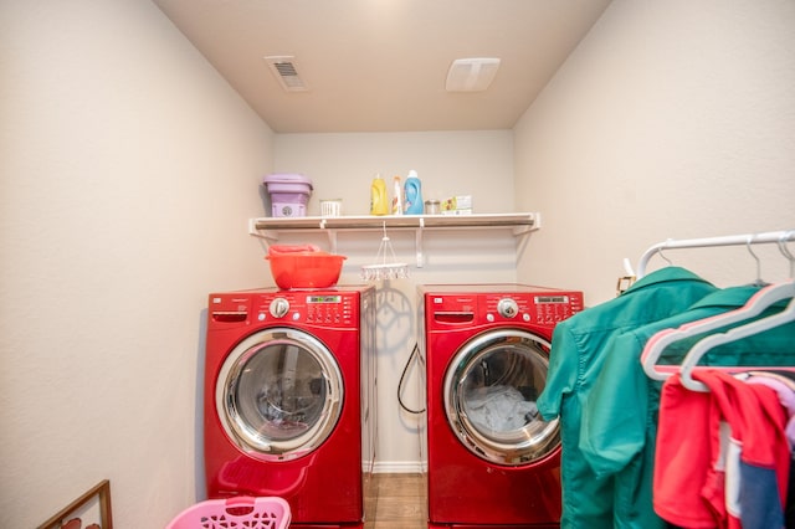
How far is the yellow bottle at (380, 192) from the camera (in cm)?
209.8
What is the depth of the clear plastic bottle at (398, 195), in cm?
210.0
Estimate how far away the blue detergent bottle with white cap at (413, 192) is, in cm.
209.0
